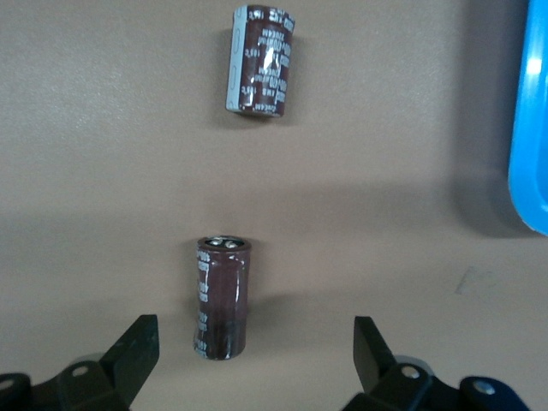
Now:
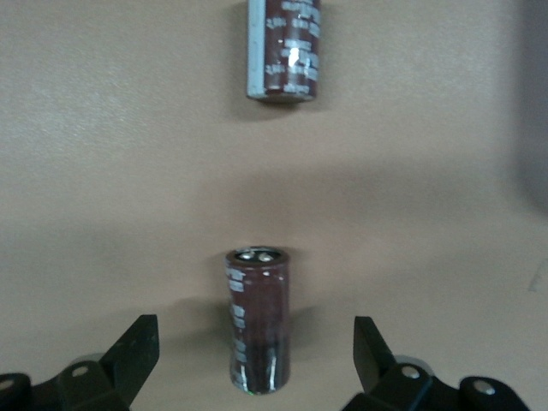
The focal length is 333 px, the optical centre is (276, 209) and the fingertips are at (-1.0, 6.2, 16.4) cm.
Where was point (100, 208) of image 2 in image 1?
[93, 192]
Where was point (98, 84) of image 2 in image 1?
[101, 86]
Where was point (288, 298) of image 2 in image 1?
[247, 281]
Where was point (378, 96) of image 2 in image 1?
[339, 117]
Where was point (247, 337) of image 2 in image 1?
[209, 309]
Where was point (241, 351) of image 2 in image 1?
[203, 322]
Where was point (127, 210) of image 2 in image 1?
[116, 195]
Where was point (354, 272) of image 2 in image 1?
[309, 266]
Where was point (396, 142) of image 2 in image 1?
[351, 157]
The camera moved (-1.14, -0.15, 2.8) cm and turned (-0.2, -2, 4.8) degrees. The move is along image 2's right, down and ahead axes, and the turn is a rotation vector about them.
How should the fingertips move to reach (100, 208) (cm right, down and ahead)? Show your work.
Same point in image 1: (93, 192)
Lens distortion: small
With the camera's turn undone = (93, 192) rotated by (0.2, 2, -4.8) degrees = (107, 206)
Parallax in x = 107 - 100 = 7 px, too small to triangulate
Estimated depth ≈ 15.6 cm
Right of the camera = (x - centre x) * depth / focal length = (100 - 276) * 15.6 / 333 = -8.2 cm
Down from the camera = (y - centre y) * depth / focal length = (208 - 209) * 15.6 / 333 = 0.0 cm
From the fingertips = (right, down, depth) - fingertips = (-8.2, 0.0, 15.6) - (-1.0, 6.2, 16.4) = (-7.2, -6.2, -0.8) cm
Is that point where the fingertips would close? no
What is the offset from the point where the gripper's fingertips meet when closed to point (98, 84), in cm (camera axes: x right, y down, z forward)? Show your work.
Same point in image 1: (101, 86)
Lens distortion: small, but the shift is too small to rely on once the turn is undone
Estimated depth ≈ 14.7 cm
Right of the camera = (x - centre x) * depth / focal length = (98 - 276) * 14.7 / 333 = -7.9 cm
Down from the camera = (y - centre y) * depth / focal length = (84 - 209) * 14.7 / 333 = -5.5 cm
From the fingertips = (right, down, depth) - fingertips = (-7.9, -5.5, 14.7) - (-1.0, 6.2, 16.4) = (-6.9, -11.7, -1.7) cm
Is that point where the fingertips would close? no
